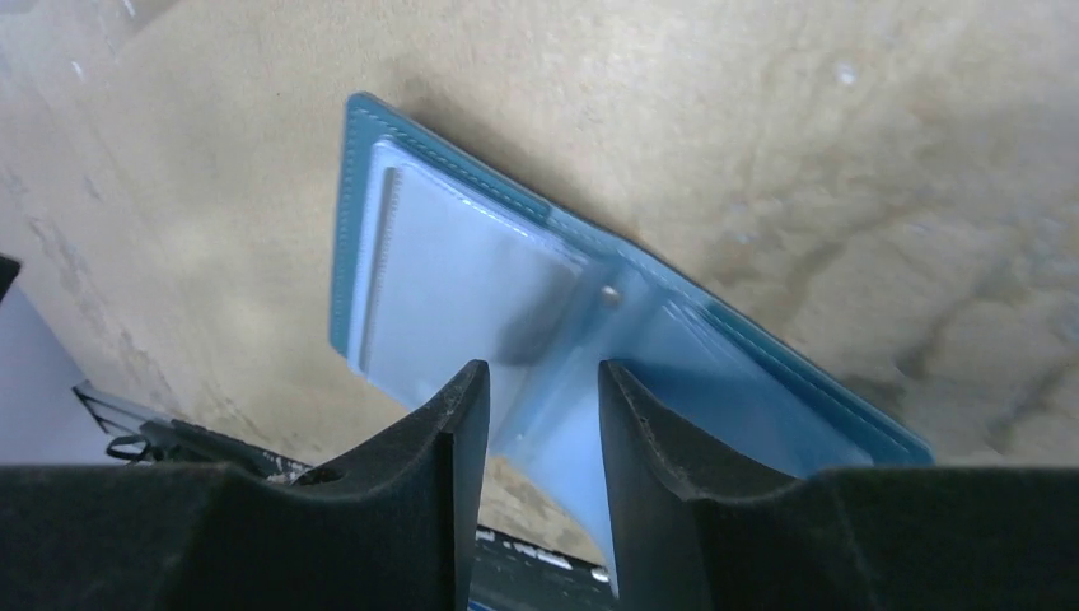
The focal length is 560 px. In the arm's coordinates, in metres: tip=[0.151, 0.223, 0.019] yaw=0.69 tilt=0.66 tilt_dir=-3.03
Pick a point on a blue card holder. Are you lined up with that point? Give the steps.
Blue card holder: pixel (481, 276)
Spot straight below the gripper: (550, 365)
Error right in the picture ≈ -0.017 m
Error up in the picture ≈ 0.025 m
Picture right, in the arm's axes = (cos(yaw), sin(yaw)) = (cos(0.69), sin(0.69)) = (0.771, 0.637)
Picture up, in the arm's axes = (-sin(yaw), cos(yaw)) = (-0.637, 0.771)
Move = error right × picture right + error up × picture up = -0.017 × (0.771, 0.637) + 0.025 × (-0.637, 0.771) = (-0.029, 0.008) m
Target = tip + move = (0.151, 0.223) + (-0.029, 0.008) = (0.122, 0.231) m
Distance to move = √((-0.029)² + 0.008²) = 0.030 m
Lined up (within 0.02 m)? 0.030 ≥ 0.02, so no
